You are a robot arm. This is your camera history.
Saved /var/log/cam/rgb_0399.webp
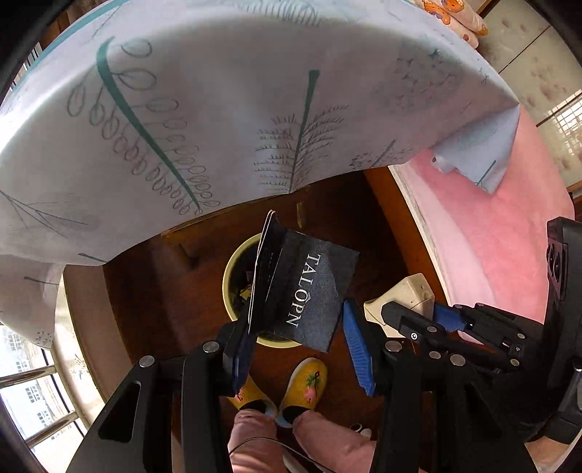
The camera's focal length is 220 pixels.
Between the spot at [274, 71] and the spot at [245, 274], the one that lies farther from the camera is the spot at [245, 274].
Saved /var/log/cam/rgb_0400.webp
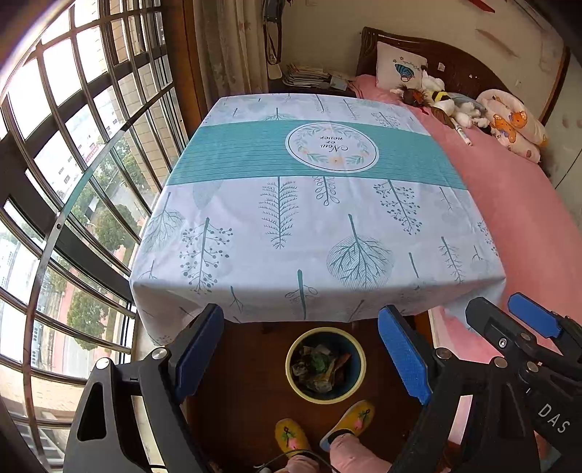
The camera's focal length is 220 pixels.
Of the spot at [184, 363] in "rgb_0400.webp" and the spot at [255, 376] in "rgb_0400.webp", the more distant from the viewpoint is the spot at [255, 376] in "rgb_0400.webp".
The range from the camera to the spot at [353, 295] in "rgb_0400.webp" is 28.6cm.
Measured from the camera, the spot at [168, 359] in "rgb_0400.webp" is 6.8cm away.
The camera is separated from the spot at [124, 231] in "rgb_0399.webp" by 13.7cm.
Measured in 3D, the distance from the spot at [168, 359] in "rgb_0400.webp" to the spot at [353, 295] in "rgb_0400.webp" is 25.0cm.
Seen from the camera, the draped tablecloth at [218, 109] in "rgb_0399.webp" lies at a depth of 8.1cm.
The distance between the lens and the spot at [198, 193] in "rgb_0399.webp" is 14.4cm.
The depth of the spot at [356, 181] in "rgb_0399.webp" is 78.0cm.
